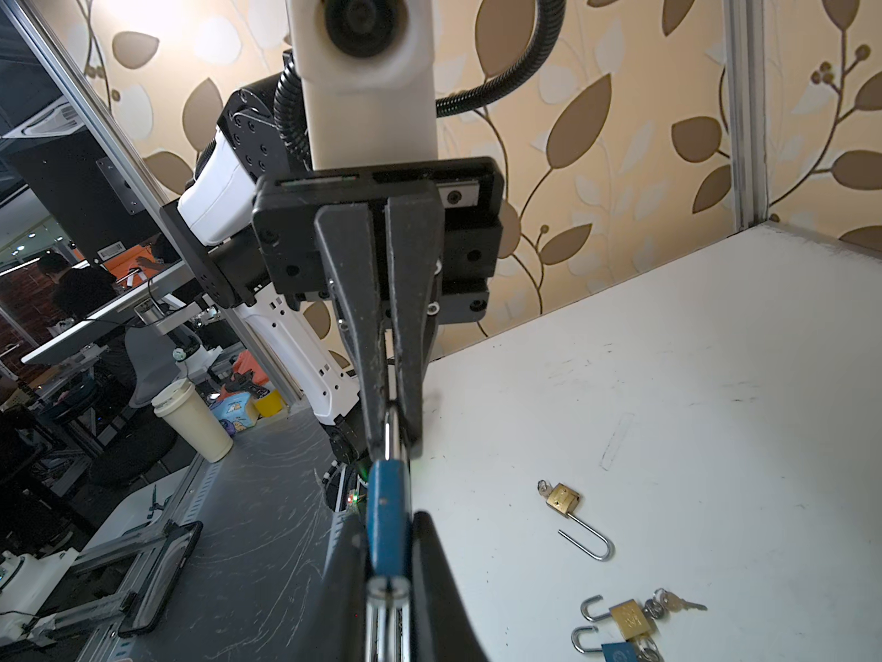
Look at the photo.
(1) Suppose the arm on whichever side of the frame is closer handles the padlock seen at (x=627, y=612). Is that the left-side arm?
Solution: no
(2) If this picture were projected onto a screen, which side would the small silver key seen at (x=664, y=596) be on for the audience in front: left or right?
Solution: right
